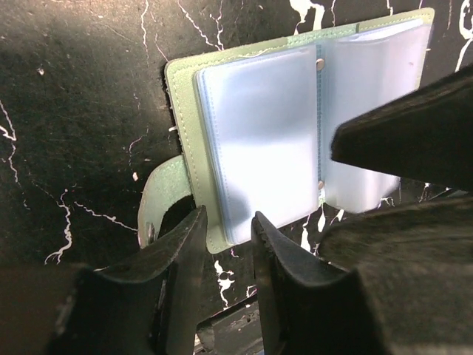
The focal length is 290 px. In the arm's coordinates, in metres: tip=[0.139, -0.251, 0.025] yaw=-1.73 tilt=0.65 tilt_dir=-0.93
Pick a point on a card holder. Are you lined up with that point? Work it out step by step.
Card holder: at (259, 141)
Going straight down, the gripper lands at: (224, 213)
Gap right in the picture ≈ 0.018 m
Gap up in the picture ≈ 0.036 m
Picture right, in the arm's axes = (cos(yaw), sin(yaw)) = (cos(-1.73), sin(-1.73)) = (-0.159, -0.987)
Picture up, in the arm's axes = (-sin(yaw), cos(yaw)) = (0.987, -0.159)
Move = gap right × picture right + gap up × picture up = 0.018 × (-0.159, -0.987) + 0.036 × (0.987, -0.159) = (0.033, -0.023) m
New position = tip + move = (0.139, -0.251) + (0.033, -0.023) = (0.172, -0.274) m
Length of the move = √(0.033² + (-0.023)²) = 0.040 m
Lined up (within 0.02 m)? 0.040 ≥ 0.02, so no
